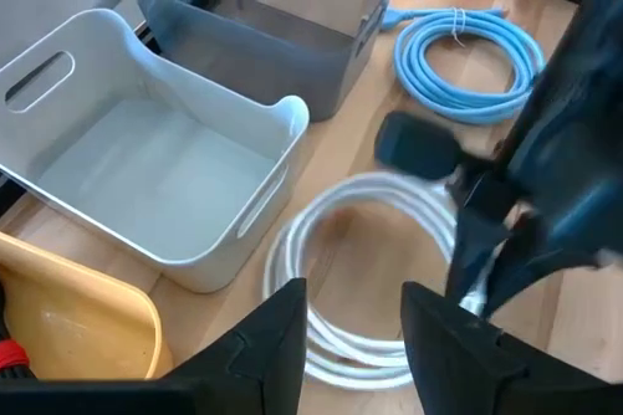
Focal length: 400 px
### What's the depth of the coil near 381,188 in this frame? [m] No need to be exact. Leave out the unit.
0.31

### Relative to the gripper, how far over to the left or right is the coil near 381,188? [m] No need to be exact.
right 0.04

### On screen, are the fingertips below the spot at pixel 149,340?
no

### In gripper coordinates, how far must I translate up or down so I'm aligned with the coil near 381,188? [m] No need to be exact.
down 0.02

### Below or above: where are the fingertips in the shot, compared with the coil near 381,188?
below

